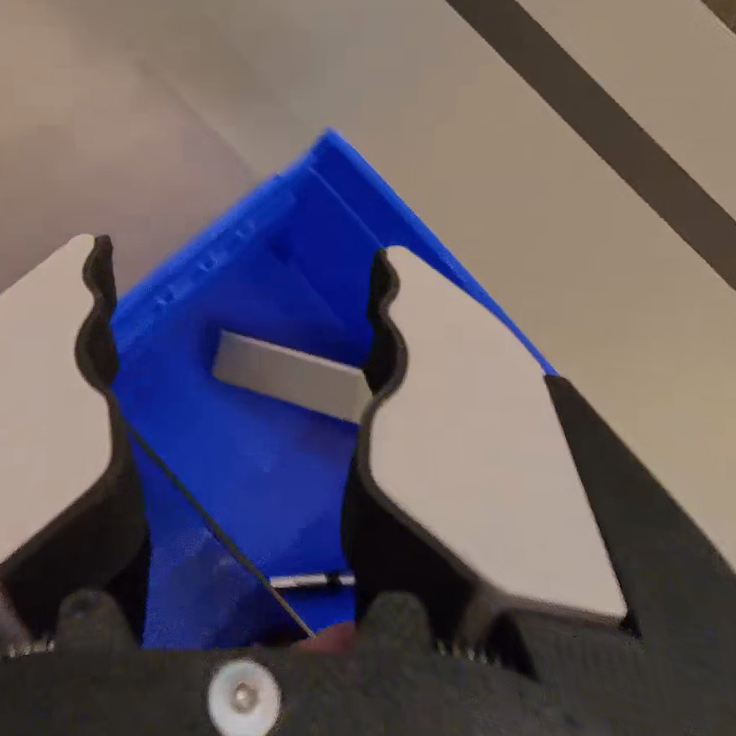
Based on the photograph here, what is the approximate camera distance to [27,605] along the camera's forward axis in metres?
0.061

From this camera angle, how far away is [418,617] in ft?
0.212

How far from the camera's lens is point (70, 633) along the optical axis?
5.5 centimetres

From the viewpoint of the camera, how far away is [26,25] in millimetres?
280

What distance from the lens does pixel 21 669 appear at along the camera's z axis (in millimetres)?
49

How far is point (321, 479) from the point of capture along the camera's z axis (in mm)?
334

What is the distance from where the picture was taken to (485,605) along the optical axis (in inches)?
2.73

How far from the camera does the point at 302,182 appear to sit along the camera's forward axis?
273 millimetres

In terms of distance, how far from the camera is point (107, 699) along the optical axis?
0.049m
